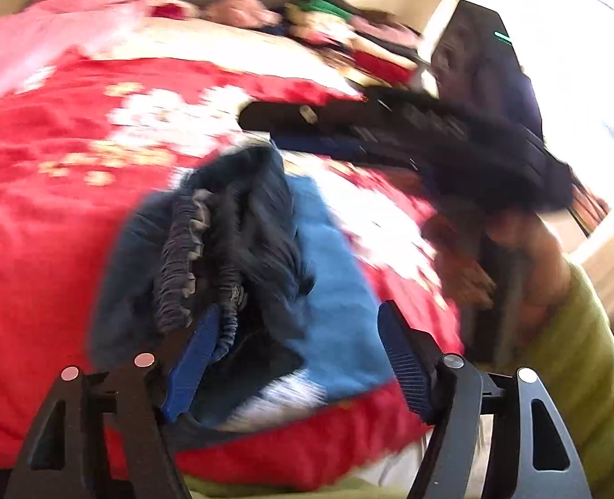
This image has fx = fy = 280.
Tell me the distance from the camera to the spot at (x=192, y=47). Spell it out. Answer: sixty-five centimetres
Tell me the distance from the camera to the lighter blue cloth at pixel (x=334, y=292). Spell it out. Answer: twenty-four centimetres
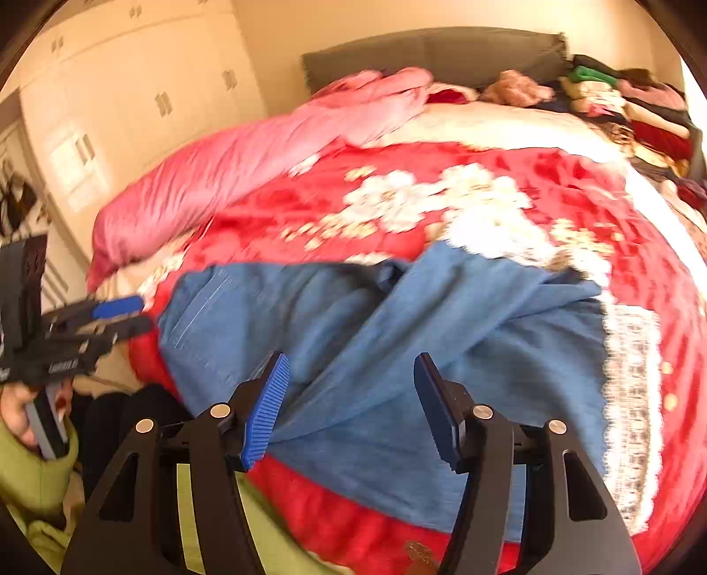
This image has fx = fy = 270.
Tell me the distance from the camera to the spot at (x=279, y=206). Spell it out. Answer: forty-seven centimetres
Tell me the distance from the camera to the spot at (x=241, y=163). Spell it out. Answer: fifty-seven centimetres
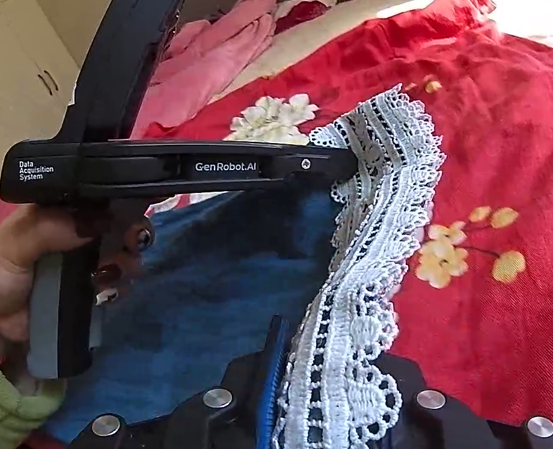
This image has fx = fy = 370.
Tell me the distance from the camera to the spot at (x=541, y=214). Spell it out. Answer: fifteen centimetres
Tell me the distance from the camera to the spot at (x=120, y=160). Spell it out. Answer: thirteen centimetres
